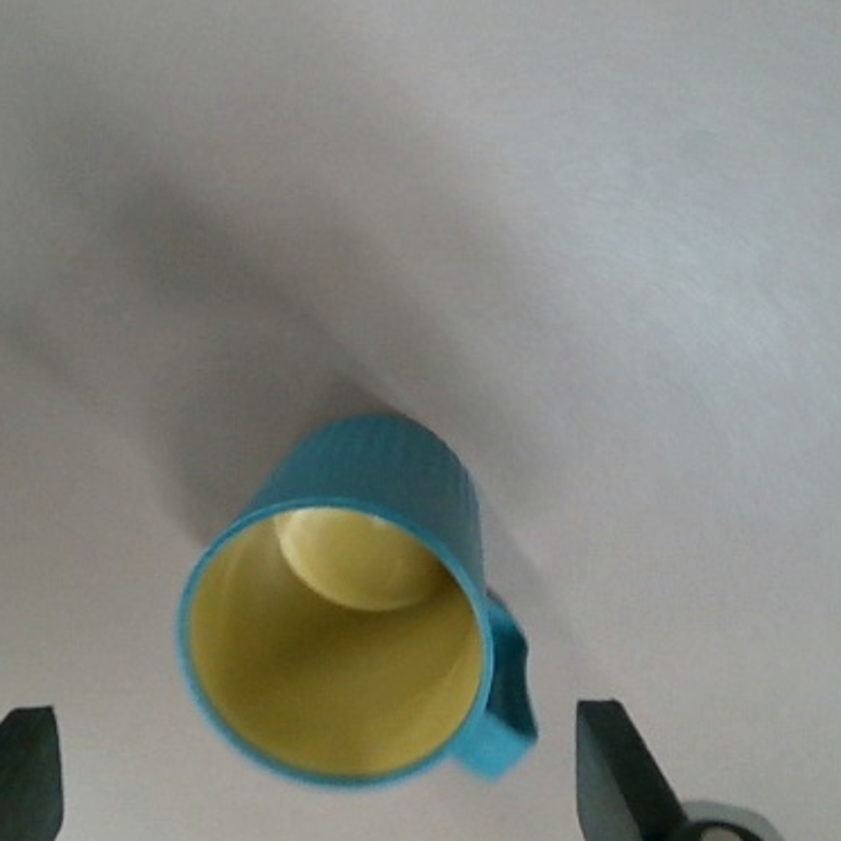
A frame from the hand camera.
The separation between the fingertips and the cup located at [337, 611] measures 13.4 centimeters.
